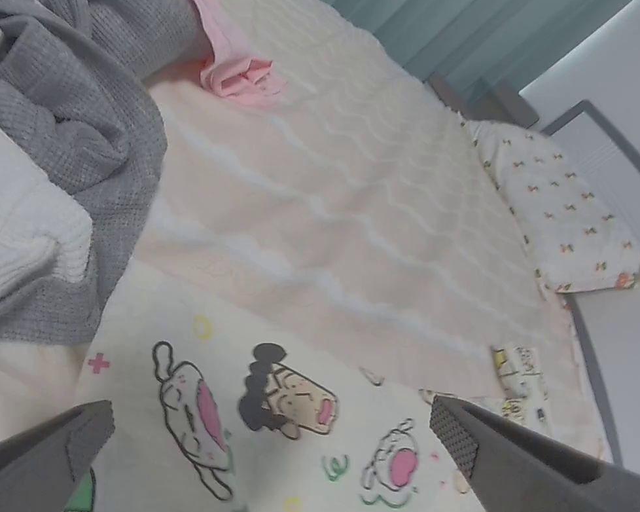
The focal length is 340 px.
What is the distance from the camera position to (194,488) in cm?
10.8

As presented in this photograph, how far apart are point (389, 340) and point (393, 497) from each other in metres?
0.110

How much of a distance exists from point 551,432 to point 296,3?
2.983ft

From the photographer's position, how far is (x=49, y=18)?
0.339ft

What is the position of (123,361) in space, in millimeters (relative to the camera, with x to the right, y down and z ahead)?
(-74, 42, 114)

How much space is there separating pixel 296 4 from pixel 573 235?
87.8 centimetres

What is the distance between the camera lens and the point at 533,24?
116.8 cm

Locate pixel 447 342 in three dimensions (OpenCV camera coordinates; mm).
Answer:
(124, 82, 318)

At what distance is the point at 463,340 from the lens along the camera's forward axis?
34.3 cm

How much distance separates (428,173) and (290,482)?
1.605 feet

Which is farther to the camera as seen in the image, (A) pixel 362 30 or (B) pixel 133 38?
(A) pixel 362 30

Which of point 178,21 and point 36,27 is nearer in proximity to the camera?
point 36,27

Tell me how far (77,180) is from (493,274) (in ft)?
1.812

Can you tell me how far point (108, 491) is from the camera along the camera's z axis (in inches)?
3.47

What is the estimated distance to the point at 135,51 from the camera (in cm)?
16.9

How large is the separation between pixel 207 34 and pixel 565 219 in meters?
0.972

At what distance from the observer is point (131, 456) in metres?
0.099

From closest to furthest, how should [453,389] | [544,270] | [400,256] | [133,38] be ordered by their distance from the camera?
[133,38], [453,389], [400,256], [544,270]

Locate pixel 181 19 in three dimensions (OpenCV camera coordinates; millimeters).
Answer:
(-88, -158, 183)

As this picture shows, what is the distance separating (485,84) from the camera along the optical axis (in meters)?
1.432

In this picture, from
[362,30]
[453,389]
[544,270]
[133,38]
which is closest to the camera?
[133,38]

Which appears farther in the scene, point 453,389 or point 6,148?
point 453,389

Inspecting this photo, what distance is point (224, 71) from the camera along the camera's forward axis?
0.250 m
